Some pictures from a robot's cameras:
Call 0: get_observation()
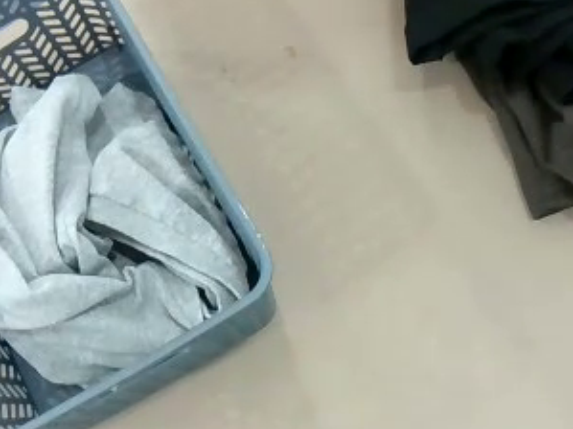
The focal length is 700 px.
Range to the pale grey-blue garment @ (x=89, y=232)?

Approximately 470 mm

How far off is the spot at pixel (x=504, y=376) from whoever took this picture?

Approximately 477 mm

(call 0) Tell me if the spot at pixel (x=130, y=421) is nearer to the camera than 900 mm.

Yes

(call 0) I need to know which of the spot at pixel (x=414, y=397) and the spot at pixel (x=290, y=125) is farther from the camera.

The spot at pixel (x=290, y=125)

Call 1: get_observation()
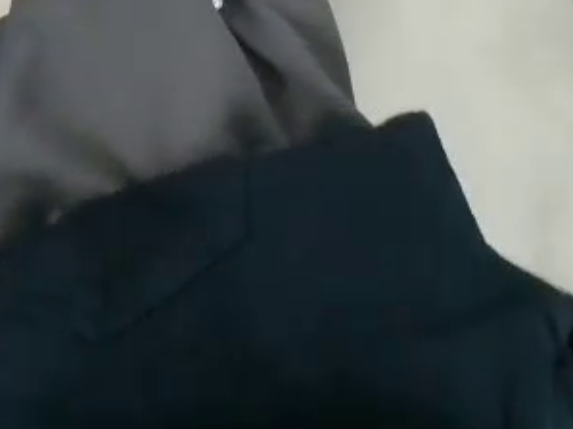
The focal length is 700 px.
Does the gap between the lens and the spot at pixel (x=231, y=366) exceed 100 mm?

Yes

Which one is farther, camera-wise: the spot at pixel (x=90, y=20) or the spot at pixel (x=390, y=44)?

The spot at pixel (x=390, y=44)

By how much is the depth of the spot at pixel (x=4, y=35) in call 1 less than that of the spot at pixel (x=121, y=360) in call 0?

200 mm

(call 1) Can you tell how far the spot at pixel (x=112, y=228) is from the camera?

Approximately 253 mm

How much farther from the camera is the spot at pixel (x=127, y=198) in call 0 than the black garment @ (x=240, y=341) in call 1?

227 mm

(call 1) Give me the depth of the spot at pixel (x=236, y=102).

Approximately 265 mm

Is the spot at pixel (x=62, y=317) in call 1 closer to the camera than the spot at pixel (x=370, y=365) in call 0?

Yes

